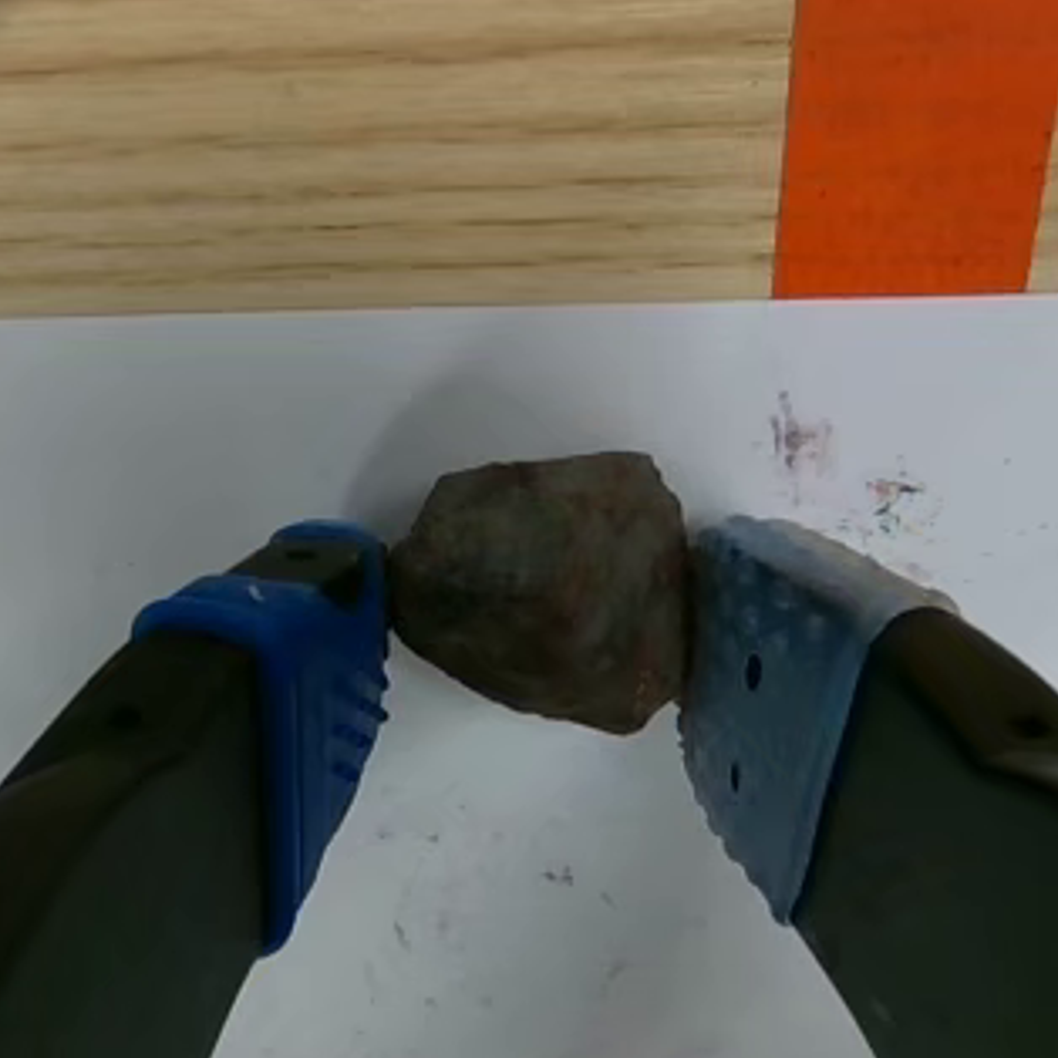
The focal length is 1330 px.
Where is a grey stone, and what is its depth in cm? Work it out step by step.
Position in the image: (540, 571)
Opposite edges: (392, 593), (689, 593)
Apparent size = 689 - 392 = 297 px
Physical size ~ 2.9 cm
Distance = focal length * physical size / apparent size = 1330 * 2.9 / 297 = 13.0 cm
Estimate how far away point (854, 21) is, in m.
0.10
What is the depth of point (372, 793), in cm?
13.1
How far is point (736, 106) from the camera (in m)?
0.10
